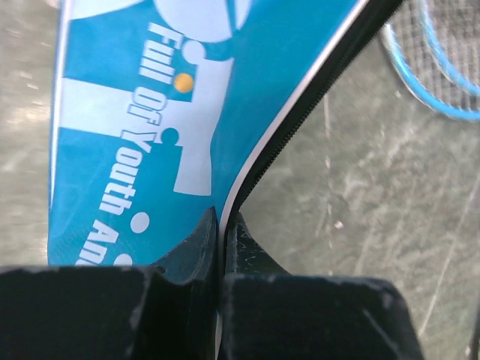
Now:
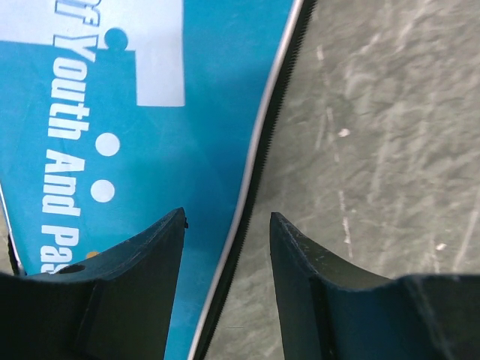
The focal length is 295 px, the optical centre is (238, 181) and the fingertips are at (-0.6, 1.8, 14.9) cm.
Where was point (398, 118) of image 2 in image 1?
[381, 217]
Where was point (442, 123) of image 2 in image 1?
[415, 223]
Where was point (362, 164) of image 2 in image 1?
[350, 251]
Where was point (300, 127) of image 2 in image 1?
[305, 218]
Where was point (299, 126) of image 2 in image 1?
[304, 217]
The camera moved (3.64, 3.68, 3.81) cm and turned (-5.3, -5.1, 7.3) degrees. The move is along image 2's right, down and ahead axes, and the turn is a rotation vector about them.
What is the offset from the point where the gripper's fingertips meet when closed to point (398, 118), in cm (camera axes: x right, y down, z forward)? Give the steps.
Match in image 1: (381, 217)
Lens distortion: small
Corrected for the turn = (381, 217) rotated by (5.3, 5.1, -7.3) degrees = (416, 170)
Disparity in y = 170 - 118 = 52 px
Pixels from centre = 170 - 181 = -11 px
Depth = (focal length * move down - pixels from centre * move ahead) / disparity = (295 * 3.68 - (-11) * 3.81) / 52 = (1085.6 - (-41.91)) / 52 = 1127.51 / 52 = 21.7 cm
Right of the camera = (x - centre x) * depth / focal length = (398 - 238) * 21.7 / 295 = 11.8 cm
Down from the camera = (y - centre y) * depth / focal length = (118 - 181) * 21.7 / 295 = -4.6 cm
From the fingertips = (right, down, depth) - fingertips = (11.8, -4.6, 21.7) - (-0.6, 1.8, 14.9) = (12.4, -6.4, 6.8) cm
Is that point where the fingertips would close? no
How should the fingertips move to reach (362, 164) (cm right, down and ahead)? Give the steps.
Match in image 1: (350, 251)
Lens distortion: small
Corrected for the turn = (350, 251) rotated by (5.3, 5.1, -7.3) degrees = (386, 208)
Disparity in y = 208 - 164 = 44 px
Pixels from centre = 208 - 181 = 27 px
Depth = (focal length * move down - pixels from centre * move ahead) / disparity = (295 * 3.68 - 27 * 3.81) / 44 = (1085.6 - 102.87) / 44 = 982.73 / 44 = 22.3 cm
Right of the camera = (x - centre x) * depth / focal length = (362 - 238) * 22.3 / 295 = 9.4 cm
Down from the camera = (y - centre y) * depth / focal length = (164 - 181) * 22.3 / 295 = -1.3 cm
From the fingertips = (right, down, depth) - fingertips = (9.4, -1.3, 22.3) - (-0.6, 1.8, 14.9) = (10.0, -3.1, 7.4) cm
Is that point where the fingertips would close? no
